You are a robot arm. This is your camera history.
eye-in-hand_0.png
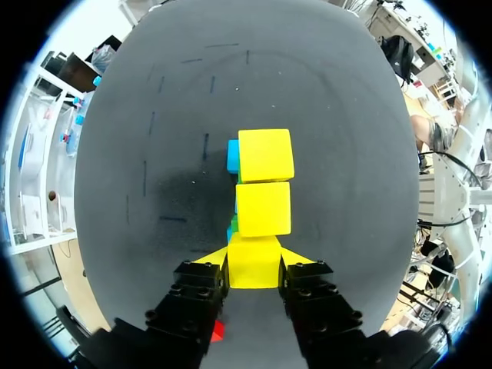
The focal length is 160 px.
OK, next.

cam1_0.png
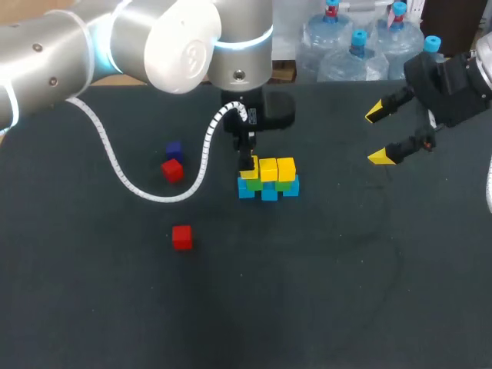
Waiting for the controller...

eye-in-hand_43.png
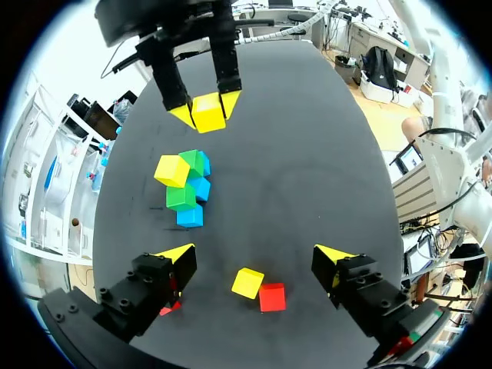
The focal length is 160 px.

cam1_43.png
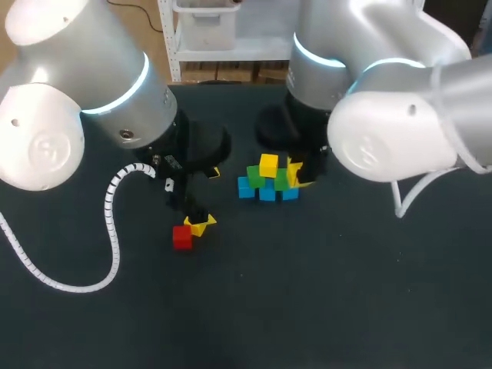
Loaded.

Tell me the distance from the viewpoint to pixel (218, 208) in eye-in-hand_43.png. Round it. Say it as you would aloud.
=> twenty-four centimetres
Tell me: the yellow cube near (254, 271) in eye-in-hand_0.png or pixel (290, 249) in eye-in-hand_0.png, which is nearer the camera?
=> the yellow cube near (254, 271) in eye-in-hand_0.png
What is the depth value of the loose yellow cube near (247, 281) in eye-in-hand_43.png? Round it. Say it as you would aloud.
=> seventeen centimetres
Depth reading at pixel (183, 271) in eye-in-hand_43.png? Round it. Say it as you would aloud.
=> eight centimetres
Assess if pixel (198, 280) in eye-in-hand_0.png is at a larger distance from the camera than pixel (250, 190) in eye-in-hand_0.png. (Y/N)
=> N
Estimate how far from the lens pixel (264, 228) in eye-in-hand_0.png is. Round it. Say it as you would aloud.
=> nine centimetres
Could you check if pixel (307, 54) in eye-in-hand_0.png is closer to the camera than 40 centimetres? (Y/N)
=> Y
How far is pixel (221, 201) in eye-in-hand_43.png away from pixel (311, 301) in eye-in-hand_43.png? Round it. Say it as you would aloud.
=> twenty centimetres
